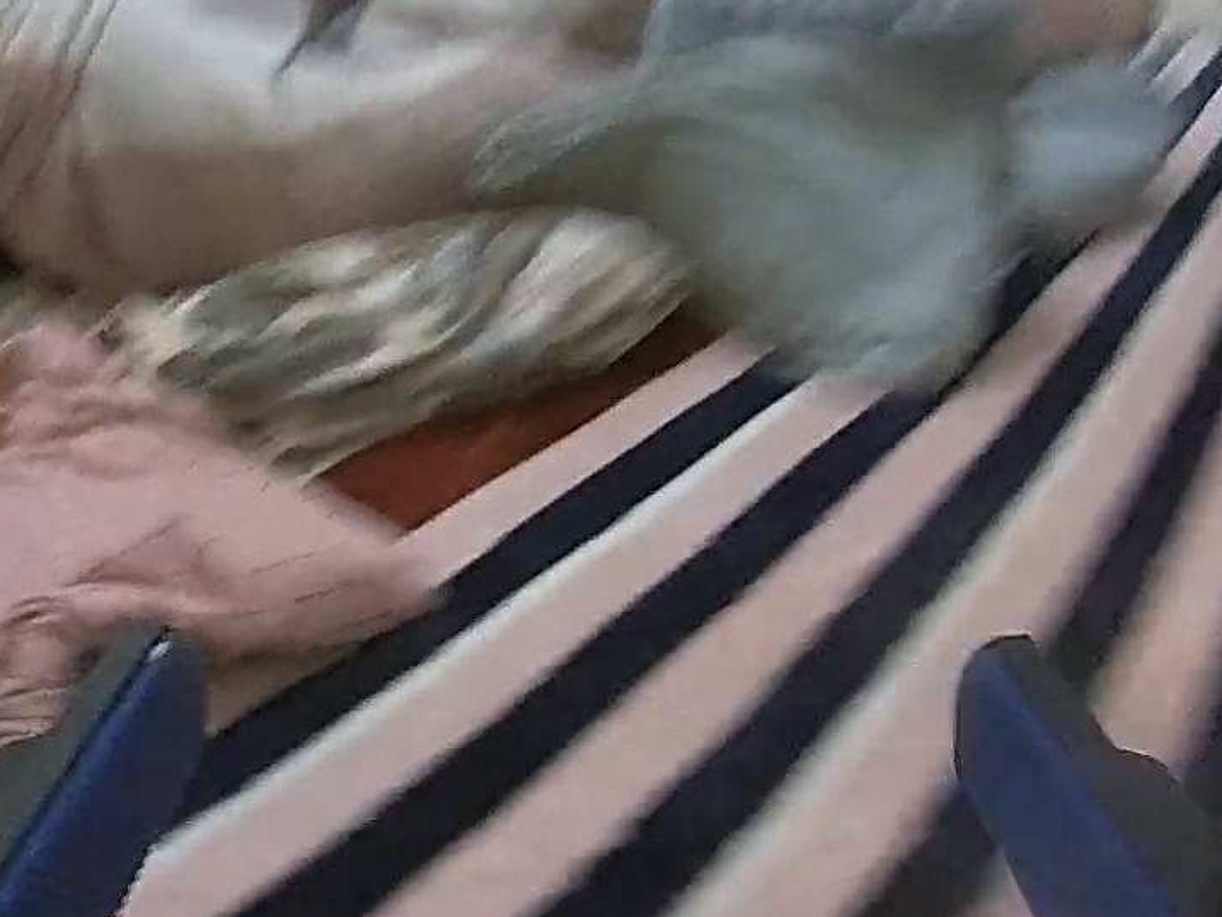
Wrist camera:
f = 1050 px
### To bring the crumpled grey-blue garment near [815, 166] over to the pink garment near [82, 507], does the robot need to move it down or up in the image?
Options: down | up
down

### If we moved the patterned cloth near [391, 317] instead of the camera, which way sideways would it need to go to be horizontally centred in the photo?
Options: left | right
right

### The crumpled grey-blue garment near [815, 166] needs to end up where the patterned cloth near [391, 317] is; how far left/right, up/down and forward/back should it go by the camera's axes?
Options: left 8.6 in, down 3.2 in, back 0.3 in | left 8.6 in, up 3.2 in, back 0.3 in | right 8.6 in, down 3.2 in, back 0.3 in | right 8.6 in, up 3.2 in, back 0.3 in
left 8.6 in, down 3.2 in, back 0.3 in

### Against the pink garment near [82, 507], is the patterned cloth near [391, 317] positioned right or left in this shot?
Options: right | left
right

